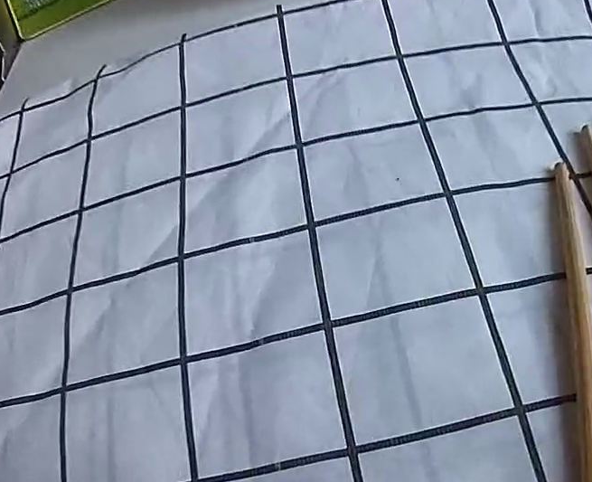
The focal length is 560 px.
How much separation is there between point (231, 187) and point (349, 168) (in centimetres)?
4.4

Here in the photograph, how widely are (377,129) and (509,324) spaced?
9.3 cm

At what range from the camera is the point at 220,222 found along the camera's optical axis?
19.9cm

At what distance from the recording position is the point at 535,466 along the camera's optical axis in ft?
0.414

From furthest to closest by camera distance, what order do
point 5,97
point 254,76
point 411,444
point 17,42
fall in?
point 17,42
point 5,97
point 254,76
point 411,444

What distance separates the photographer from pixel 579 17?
0.723 feet

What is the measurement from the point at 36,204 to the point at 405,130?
16.1 cm

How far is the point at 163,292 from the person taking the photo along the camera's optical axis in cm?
18.7

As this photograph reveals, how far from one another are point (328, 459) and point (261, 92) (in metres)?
0.153

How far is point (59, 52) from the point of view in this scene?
1.068ft

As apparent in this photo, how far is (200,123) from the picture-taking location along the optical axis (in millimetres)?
230

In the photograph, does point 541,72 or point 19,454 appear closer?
point 19,454

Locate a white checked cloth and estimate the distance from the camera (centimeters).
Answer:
(251, 318), 17.3 centimeters

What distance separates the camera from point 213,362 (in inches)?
6.58

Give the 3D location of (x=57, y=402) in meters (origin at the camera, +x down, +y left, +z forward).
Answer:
(0.050, 0.084, 0.172)

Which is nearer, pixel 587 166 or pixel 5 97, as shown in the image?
pixel 587 166

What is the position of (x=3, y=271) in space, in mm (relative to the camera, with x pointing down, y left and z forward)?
(7, 127, 214)

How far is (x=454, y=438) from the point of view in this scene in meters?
0.136
